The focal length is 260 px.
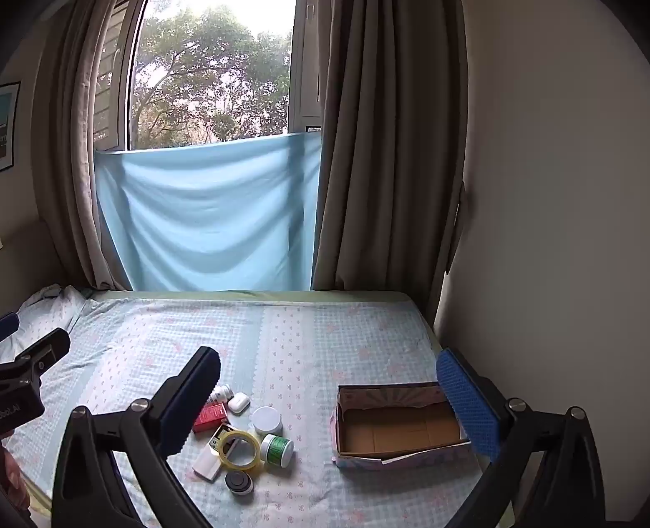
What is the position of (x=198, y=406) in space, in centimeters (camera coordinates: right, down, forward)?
(-5.0, 5.5, 8.0)

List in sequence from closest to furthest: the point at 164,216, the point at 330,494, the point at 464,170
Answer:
the point at 330,494
the point at 464,170
the point at 164,216

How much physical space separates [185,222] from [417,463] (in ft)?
4.227

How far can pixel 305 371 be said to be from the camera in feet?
2.240

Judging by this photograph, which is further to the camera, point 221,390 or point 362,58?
point 362,58

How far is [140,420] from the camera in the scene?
54mm

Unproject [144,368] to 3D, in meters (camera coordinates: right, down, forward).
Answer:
(-0.578, 0.324, 0.620)

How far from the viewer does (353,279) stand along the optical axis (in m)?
1.080

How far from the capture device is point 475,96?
674 millimetres

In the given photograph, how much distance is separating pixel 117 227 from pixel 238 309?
2.929ft

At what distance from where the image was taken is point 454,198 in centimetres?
85.0

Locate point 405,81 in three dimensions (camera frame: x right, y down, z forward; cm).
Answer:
(28.3, -66.2, 71.6)

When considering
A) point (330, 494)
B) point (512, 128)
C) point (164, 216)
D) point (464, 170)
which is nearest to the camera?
point (330, 494)

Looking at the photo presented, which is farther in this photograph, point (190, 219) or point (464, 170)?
point (190, 219)

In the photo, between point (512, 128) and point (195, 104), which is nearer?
point (512, 128)

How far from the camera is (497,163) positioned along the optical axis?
2.135 feet

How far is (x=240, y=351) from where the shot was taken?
0.738 meters

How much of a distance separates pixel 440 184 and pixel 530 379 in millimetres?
738

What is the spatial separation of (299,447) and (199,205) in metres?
1.056

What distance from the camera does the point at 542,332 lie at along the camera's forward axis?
0.473 meters

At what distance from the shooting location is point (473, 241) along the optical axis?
82.8 centimetres

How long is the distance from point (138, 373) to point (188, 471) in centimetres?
38.2

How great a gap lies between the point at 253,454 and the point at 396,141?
105.3 centimetres
